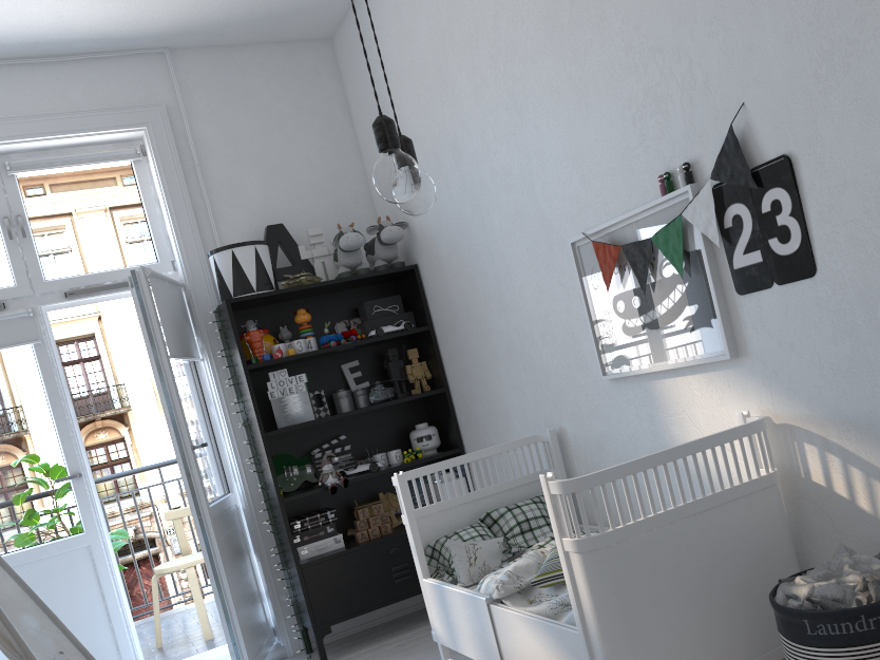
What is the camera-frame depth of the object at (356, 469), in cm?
441.4
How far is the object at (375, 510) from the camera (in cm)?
456.5
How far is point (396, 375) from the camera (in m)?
4.575
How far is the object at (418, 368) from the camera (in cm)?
459.5
